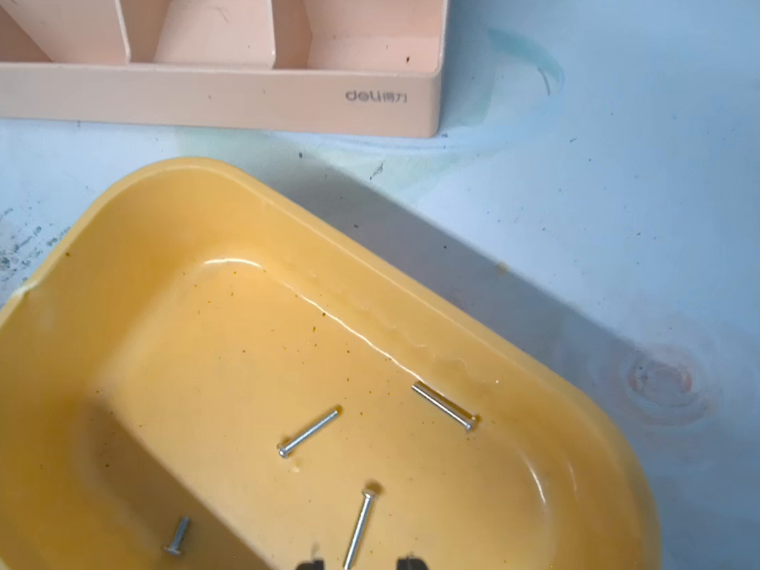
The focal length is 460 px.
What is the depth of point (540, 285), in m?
0.233
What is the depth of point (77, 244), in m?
0.193
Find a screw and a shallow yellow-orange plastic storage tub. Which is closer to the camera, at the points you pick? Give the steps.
Screw: at (285, 446), depth ≈ 22.0 cm
Shallow yellow-orange plastic storage tub: at (204, 319), depth ≈ 24.6 cm
Comparison: 22.0 < 24.6
Closer to the camera: screw
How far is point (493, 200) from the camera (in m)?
0.248
